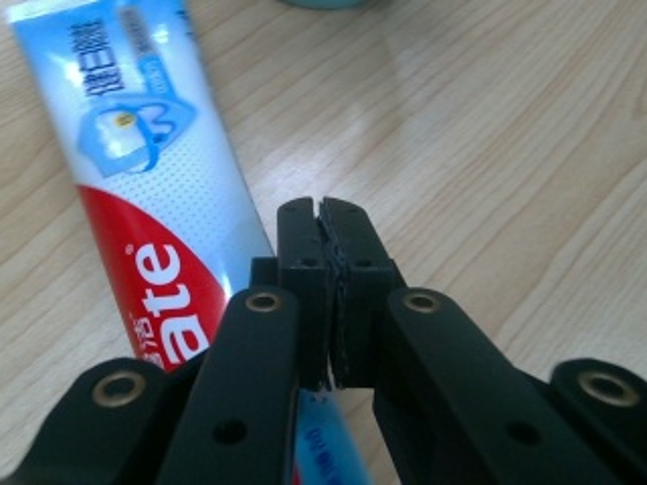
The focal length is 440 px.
Which is farther from the spot the photo was taken from, the point at (597, 328) or the point at (280, 364)?
The point at (597, 328).

Calculate the distance from the point at (597, 328) to the point at (629, 237). A rough figure will do.
36 millimetres.

For the point at (431, 47) and the point at (356, 197), how much farther from the camera is the first? A rough figure will do.
27 millimetres.

Check whether the distance from the camera to the point at (629, 237) is below 300 millimetres.
Yes.

Pick the farther one: the point at (89, 225) or the point at (516, 45).
The point at (516, 45).

Can you estimate how far the point at (356, 197) is from the point at (280, 364)? A rough figure will do.
90 millimetres.

What's the 3D distance the point at (89, 225) to the point at (516, 45)? A rough figure will do.
169 millimetres.

